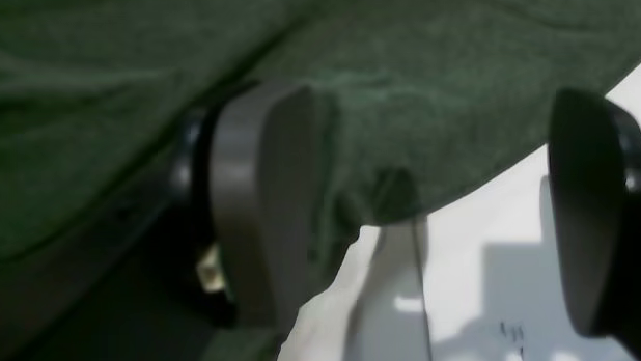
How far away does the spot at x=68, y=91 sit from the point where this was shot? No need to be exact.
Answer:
0.25 metres or so.
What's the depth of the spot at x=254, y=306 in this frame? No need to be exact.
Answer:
Approximately 0.10 metres.
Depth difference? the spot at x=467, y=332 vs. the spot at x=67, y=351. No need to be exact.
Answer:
By about 0.15 metres.
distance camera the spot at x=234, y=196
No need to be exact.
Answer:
Maybe 0.09 metres.
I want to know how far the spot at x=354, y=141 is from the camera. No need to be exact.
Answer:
It's about 0.21 metres away.
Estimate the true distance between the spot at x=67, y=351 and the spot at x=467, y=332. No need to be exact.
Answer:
Estimated: 0.18 metres.
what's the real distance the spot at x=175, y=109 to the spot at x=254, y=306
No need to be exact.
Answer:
I get 0.15 metres.
